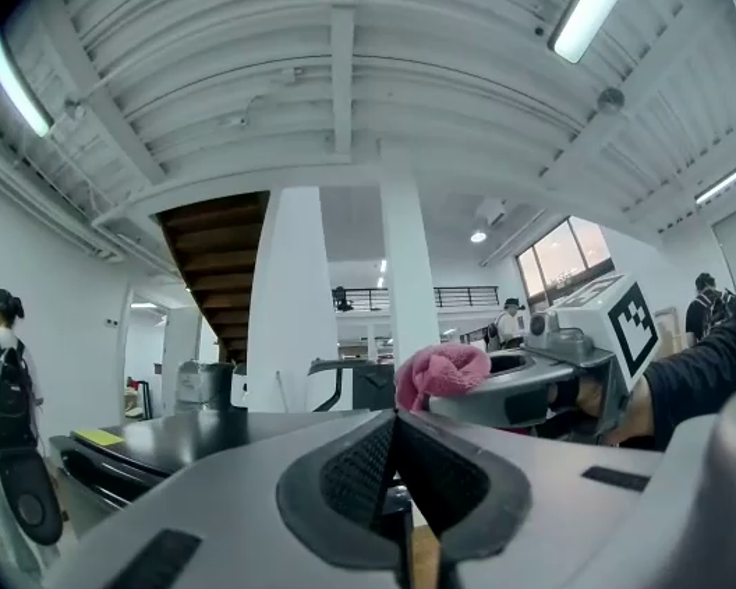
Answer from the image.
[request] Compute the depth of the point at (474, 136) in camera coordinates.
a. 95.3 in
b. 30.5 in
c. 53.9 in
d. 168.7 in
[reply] c.
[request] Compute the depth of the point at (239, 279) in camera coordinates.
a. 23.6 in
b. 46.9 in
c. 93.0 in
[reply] c.
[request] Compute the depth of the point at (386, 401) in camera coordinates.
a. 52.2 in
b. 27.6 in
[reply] a.
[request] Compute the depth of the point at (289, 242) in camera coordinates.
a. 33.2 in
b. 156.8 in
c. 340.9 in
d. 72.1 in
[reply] d.
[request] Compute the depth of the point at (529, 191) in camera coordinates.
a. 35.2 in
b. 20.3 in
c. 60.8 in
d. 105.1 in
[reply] c.
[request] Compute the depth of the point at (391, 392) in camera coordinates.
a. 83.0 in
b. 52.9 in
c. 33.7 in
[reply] b.
